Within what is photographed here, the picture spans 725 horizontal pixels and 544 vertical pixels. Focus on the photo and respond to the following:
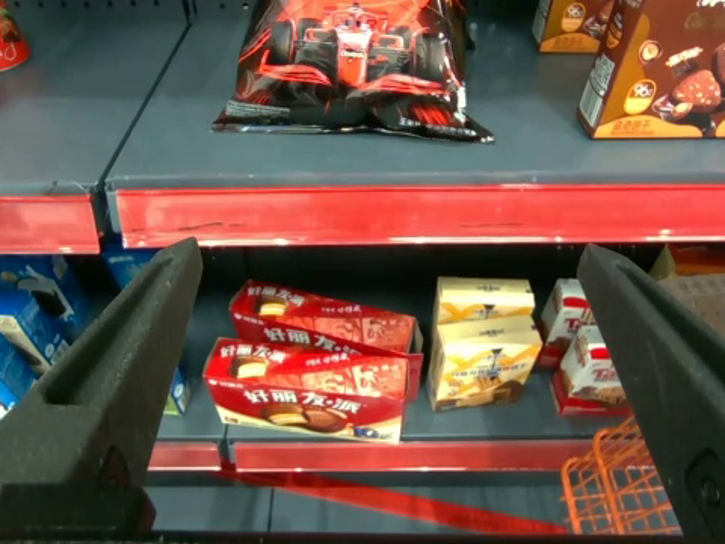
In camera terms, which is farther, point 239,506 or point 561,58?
point 239,506

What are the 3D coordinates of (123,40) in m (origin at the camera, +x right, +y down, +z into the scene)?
(-0.246, -0.239, 0.500)

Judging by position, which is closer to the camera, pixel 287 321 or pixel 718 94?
pixel 718 94

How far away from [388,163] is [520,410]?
48.7 cm

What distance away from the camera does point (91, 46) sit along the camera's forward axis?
0.49 m

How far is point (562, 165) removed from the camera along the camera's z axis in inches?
14.66

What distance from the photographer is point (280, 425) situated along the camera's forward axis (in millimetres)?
656

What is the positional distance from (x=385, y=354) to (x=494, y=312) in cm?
16.1

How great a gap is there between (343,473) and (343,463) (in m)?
0.06

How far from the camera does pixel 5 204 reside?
338 mm

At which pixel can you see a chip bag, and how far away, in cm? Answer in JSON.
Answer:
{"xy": [354, 61], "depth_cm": 34.1}

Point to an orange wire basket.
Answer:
(626, 484)

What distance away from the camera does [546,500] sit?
30.62 inches

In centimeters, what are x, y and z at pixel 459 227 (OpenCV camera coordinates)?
(7.5, -3.4, 37.8)

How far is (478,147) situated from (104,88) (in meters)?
0.33

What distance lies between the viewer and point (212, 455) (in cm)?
66.7

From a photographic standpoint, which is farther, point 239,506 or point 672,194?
point 239,506

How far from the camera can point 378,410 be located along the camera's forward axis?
2.048ft

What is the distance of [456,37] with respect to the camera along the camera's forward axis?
362 millimetres
